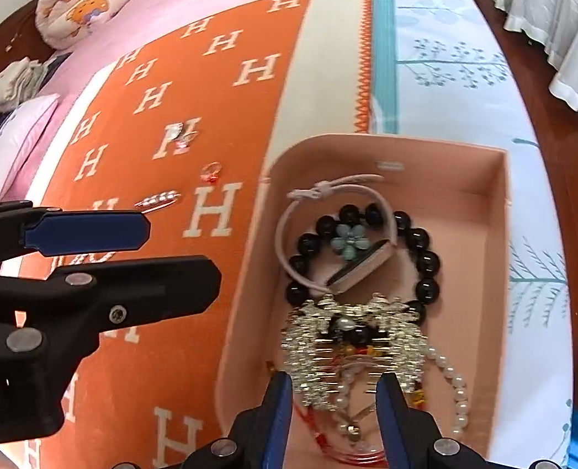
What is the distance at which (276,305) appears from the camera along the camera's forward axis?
0.20 metres

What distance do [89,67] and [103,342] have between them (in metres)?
0.84

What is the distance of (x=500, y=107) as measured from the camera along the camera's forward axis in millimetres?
229

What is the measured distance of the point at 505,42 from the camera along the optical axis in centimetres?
115.9

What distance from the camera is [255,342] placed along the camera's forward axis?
0.594 feet

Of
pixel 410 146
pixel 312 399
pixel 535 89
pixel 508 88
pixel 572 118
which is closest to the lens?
pixel 312 399

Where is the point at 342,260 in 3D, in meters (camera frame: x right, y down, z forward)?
(0.032, 0.016, 0.204)

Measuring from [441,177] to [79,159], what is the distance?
0.45 meters

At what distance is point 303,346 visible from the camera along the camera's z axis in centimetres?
16.8

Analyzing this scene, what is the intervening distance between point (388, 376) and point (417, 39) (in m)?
0.33

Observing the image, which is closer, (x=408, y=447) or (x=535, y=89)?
(x=408, y=447)

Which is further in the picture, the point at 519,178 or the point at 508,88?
the point at 508,88

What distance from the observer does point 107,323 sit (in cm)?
8.2

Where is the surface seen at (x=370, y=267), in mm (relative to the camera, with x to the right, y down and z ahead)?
(43, 18, 178)

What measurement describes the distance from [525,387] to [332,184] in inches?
6.33

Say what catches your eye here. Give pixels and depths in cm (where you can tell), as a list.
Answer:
- pink box (498, 230): 15.8 cm
- black bead bracelet (420, 247)
- red cord (318, 433)
- pale pink watch (356, 270): 17.8 cm

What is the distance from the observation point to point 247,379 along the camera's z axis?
17.2 cm

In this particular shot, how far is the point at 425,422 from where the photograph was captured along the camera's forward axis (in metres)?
0.08
